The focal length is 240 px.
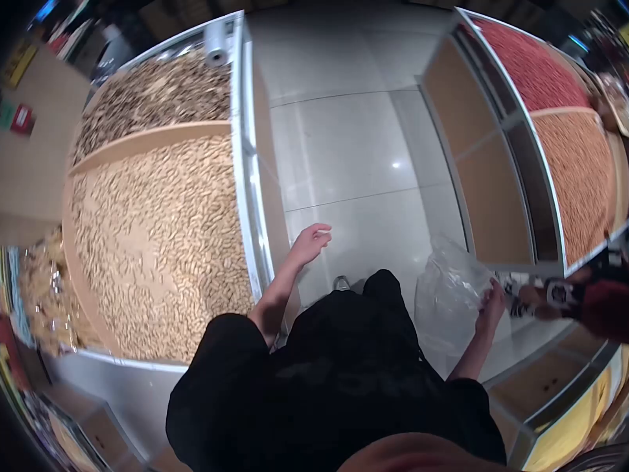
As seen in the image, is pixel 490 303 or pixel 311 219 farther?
pixel 311 219

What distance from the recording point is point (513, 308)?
142.5 centimetres

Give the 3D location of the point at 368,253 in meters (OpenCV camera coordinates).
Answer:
(0.350, 0.114, 1.526)

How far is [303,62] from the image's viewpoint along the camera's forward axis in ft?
5.479

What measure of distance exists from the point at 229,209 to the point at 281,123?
1097 mm

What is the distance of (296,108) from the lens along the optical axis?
60.67 inches

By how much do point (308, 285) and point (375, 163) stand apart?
90.5 cm

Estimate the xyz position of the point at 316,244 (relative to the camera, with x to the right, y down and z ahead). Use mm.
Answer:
(4, 19, 532)

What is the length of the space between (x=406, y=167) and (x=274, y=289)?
1.347 metres

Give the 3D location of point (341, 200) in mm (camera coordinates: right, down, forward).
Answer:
(173, -228, 1518)

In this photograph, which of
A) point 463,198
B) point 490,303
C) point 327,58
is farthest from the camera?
point 327,58

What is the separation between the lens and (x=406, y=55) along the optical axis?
1.593m

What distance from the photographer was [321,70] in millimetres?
1661

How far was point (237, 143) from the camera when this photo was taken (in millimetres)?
674

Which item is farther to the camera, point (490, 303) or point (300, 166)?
point (300, 166)

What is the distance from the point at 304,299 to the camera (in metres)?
1.446

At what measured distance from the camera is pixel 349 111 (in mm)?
1564

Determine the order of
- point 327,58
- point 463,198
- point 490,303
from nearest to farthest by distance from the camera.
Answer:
point 490,303, point 463,198, point 327,58

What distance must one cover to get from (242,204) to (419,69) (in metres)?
1.962

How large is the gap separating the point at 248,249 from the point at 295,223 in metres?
0.835

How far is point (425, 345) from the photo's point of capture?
630mm

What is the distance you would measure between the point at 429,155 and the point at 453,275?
131.6 centimetres
